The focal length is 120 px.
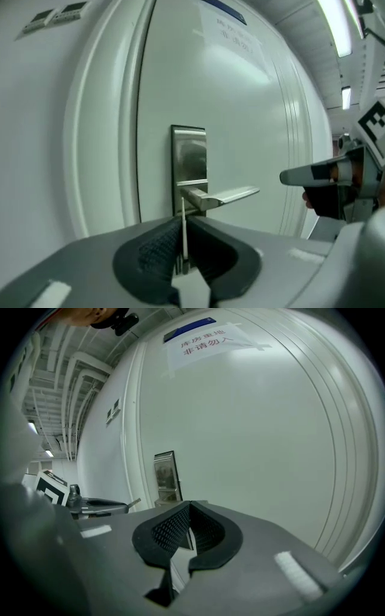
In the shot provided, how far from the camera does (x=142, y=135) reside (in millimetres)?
173

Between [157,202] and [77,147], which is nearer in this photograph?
[77,147]

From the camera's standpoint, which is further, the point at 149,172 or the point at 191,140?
the point at 191,140

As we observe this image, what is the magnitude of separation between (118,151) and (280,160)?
0.48m

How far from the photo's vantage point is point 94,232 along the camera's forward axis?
11.7 cm

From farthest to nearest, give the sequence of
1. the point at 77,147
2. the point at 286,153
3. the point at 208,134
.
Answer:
the point at 286,153 > the point at 208,134 > the point at 77,147

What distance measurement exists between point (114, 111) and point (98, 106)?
0.03 m

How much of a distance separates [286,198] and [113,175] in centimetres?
59.9

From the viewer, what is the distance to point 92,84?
0.13 metres

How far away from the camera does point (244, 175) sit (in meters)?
0.27

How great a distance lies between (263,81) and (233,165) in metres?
0.34

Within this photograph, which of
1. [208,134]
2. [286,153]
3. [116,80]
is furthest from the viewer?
[286,153]

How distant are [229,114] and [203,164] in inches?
5.26

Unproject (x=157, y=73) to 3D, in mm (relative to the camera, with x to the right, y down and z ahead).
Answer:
(-61, -149, 188)

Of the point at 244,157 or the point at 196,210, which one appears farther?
the point at 244,157

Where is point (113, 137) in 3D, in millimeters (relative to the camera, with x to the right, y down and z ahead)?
(-115, -27, 151)

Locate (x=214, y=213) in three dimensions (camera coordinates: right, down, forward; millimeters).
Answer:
(46, 126, 228)

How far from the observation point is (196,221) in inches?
3.47

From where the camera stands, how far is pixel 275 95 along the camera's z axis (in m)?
0.38

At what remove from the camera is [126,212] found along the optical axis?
0.15 meters

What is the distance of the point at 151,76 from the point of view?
18.2cm

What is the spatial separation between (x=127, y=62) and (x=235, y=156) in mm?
287

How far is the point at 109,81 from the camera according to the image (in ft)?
0.47
